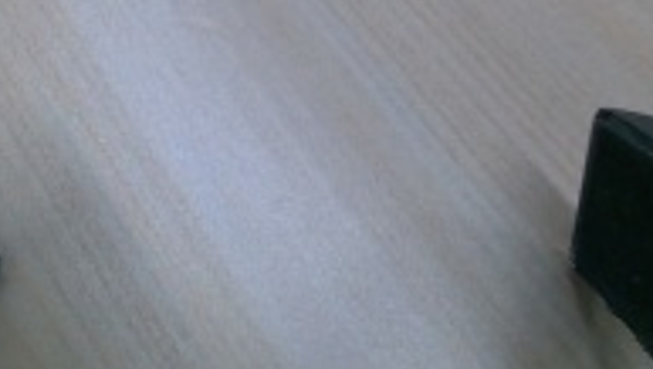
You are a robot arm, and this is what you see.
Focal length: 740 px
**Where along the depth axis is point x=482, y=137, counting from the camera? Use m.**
approx. 0.114 meters

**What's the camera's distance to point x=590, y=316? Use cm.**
approx. 10.5 centimeters

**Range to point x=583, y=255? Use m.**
approx. 0.105 meters

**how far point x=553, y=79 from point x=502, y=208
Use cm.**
approx. 2.4 centimeters

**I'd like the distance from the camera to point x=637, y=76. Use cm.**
approx. 12.2 centimeters

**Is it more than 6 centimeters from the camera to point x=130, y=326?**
yes

